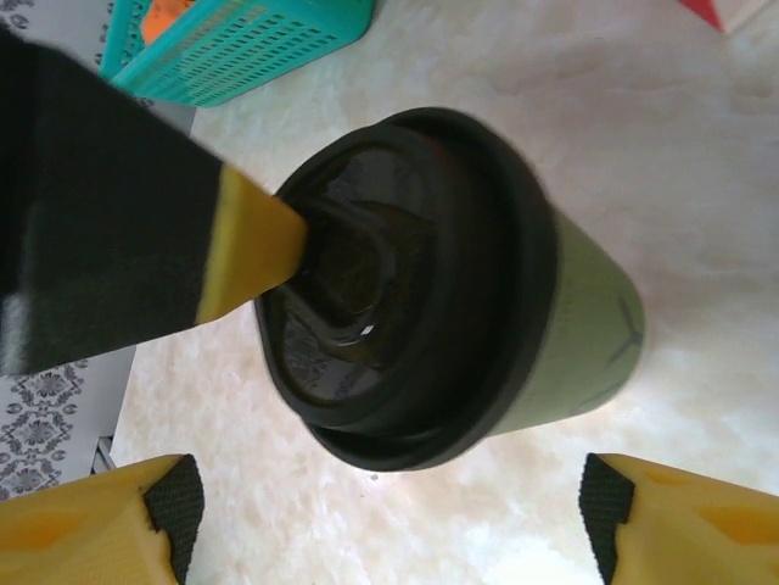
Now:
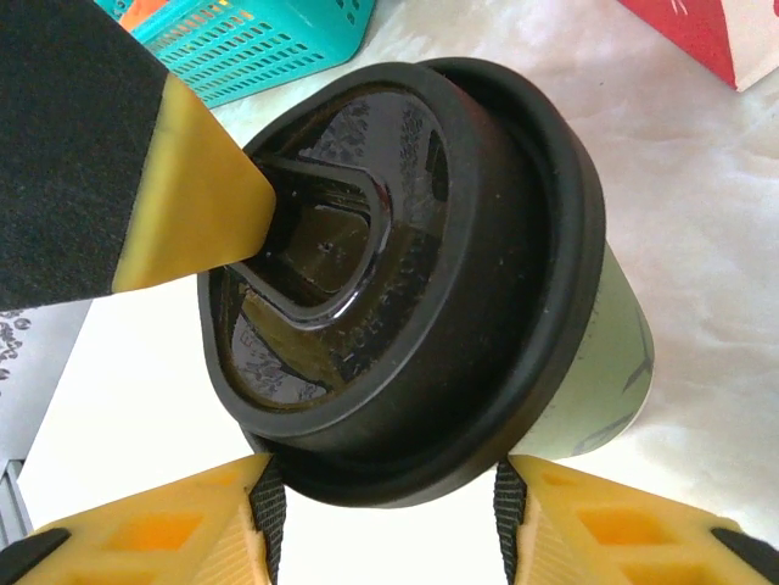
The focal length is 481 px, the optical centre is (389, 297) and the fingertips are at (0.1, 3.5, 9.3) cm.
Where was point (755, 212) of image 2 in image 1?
[745, 149]
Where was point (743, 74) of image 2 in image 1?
[729, 17]
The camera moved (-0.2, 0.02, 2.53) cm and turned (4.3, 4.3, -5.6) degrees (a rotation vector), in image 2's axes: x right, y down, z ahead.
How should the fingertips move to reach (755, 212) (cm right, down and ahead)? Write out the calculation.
In image 1: (745, 149)
Lens distortion: small
With the camera's turn undone = (745, 149) rotated by (-4.3, -4.3, 5.6) degrees = (697, 225)
Shift in x = 697 - 755 = -58 px
Pixels from centre = 697 - 389 = 308 px
Depth = (focal length * move right - pixels from centre * move ahead) / shift = (481 * (-0.2) - 308 * 2.53) / (-58) = (-96.2 - 779.24) / (-58) = -875.44 / (-58) = 15.1 cm
Right of the camera: about 11.7 cm
Down from the camera: about -2.7 cm
From the fingertips = (right, down, depth) - fingertips = (11.7, -2.7, 15.1) - (0.1, 3.5, 9.3) = (11.6, -6.2, 5.8) cm
Between the fingers? no
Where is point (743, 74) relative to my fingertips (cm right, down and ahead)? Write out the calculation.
In image 1: (729, 17)
Lens distortion: small
With the camera's turn undone = (729, 17) rotated by (-4.3, -4.3, 5.6) degrees = (688, 105)
Shift in x = 688 - 743 = -55 px
Pixels from centre = 688 - 389 = 299 px
Depth = (focal length * move right - pixels from centre * move ahead) / shift = (481 * (-0.2) - 299 * 2.53) / (-55) = (-96.2 - 756.47) / (-55) = -852.67 / (-55) = 15.5 cm
Right of the camera: about 11.6 cm
Down from the camera: about -7.3 cm
From the fingertips = (right, down, depth) - fingertips = (11.6, -7.3, 15.5) - (0.1, 3.5, 9.3) = (11.5, -10.8, 6.2) cm
Between the fingers? no
